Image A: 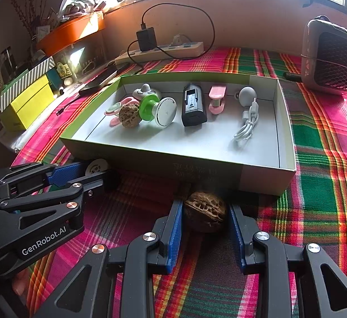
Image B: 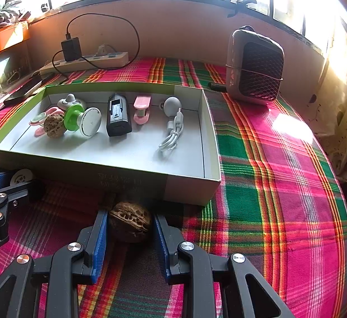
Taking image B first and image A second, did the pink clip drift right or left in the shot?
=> Right.
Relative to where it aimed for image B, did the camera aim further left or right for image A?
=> Left.
